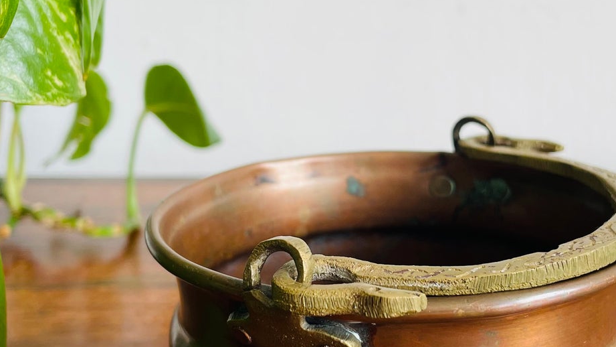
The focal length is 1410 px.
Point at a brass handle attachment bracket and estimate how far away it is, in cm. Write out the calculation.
Pixel: (312, 305)
Edges: (242, 297), (422, 307)
Span in the image = √((422 − 242)² + (307 − 297)²) = 180 px
Real span ≈ 4.2 cm
Depth = focal length × real span ÷ span in the image = 1410 × 4.2 ÷ 180 = 32.9 cm
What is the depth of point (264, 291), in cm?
33.3
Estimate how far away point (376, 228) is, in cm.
46.0
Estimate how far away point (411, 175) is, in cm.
46.0
